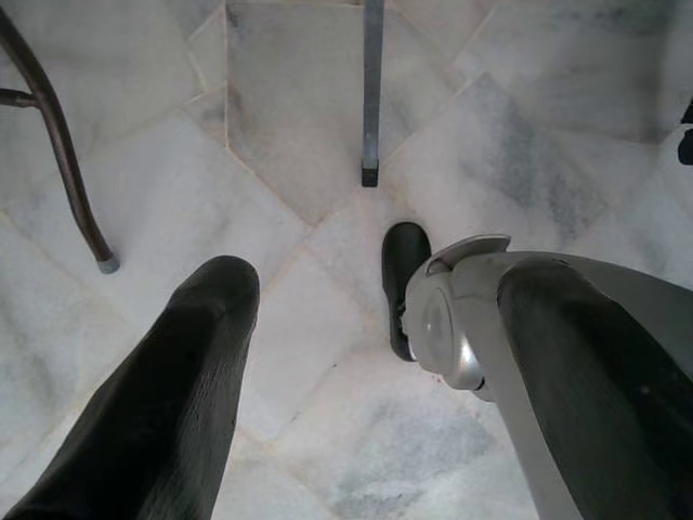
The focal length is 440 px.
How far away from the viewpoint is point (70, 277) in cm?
61.8

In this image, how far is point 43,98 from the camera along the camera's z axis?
0.454 m

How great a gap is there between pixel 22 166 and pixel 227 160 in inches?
11.50

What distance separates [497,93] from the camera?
0.605 metres

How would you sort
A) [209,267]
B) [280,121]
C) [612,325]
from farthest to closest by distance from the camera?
[280,121]
[209,267]
[612,325]

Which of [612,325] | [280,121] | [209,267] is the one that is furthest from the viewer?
[280,121]

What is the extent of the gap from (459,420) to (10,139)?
0.751 meters

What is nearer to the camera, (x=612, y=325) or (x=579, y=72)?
(x=612, y=325)

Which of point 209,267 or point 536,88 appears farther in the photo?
point 536,88

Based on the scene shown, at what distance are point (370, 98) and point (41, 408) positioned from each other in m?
0.639

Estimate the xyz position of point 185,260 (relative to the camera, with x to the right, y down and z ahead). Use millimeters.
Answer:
(-232, -1, 614)

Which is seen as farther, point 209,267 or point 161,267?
point 161,267

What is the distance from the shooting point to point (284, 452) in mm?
630

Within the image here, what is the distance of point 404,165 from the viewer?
607mm

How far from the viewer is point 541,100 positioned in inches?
23.87

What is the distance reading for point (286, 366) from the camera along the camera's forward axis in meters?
0.623

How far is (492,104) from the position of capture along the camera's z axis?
1.986ft

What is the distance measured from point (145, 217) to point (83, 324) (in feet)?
0.595

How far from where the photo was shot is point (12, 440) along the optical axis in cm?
63.6

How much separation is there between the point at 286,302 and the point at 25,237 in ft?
1.261

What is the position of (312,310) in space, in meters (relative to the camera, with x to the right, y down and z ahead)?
(-0.052, 0.069, 0.618)

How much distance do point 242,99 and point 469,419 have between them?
1.824 ft

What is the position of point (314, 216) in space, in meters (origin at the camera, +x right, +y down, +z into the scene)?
(-0.049, -0.063, 0.610)
